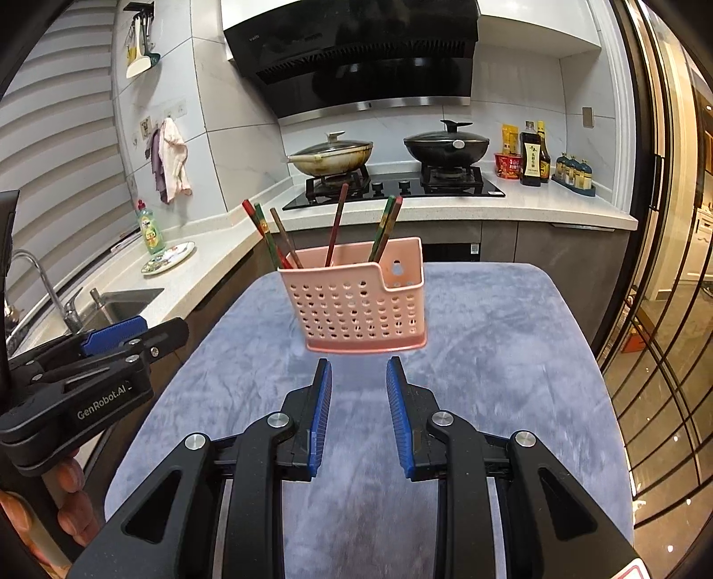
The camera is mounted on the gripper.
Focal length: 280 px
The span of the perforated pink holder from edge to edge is eighteen centimetres.
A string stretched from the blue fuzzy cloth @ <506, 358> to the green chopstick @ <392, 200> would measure twenty-six centimetres.
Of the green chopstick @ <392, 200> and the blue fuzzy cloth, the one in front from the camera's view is the green chopstick.
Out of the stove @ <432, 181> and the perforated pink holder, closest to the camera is the perforated pink holder.
